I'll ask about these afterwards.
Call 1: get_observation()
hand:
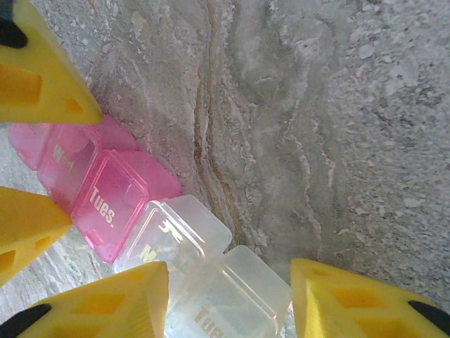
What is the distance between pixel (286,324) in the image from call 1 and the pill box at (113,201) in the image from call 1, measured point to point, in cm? 7.7 cm.
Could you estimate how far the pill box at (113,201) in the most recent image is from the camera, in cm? 10.1 cm.
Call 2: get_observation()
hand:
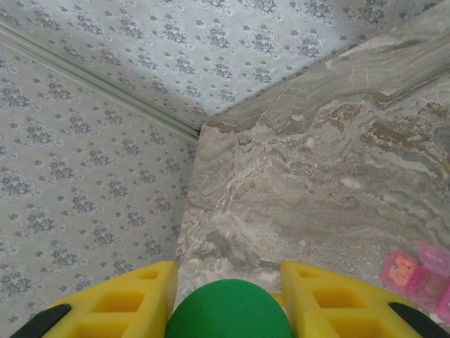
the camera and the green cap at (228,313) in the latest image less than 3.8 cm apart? No.
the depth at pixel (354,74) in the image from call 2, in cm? 45.7 cm.
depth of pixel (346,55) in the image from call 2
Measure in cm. 48.5 cm.
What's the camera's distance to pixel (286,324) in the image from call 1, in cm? 9.7 cm.
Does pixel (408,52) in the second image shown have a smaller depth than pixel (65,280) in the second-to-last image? No.
